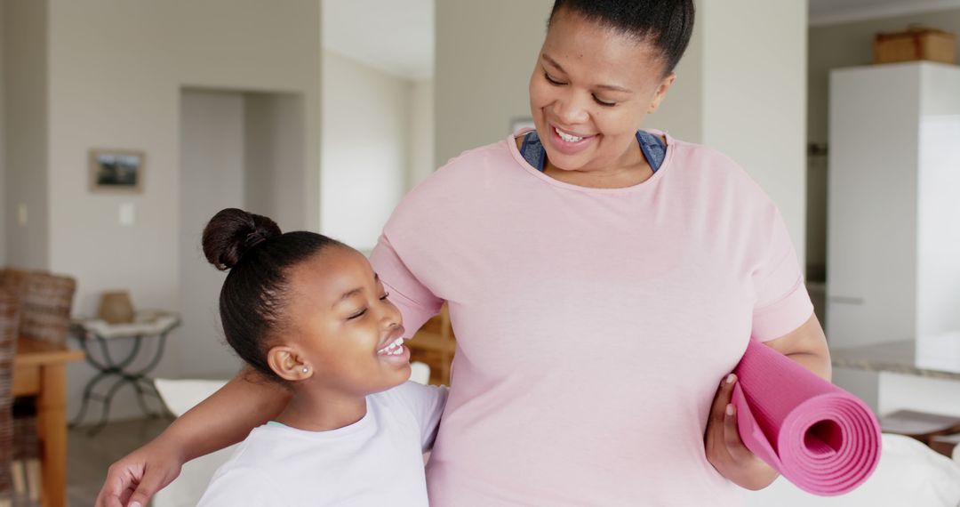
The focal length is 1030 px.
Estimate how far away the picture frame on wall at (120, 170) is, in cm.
592.6
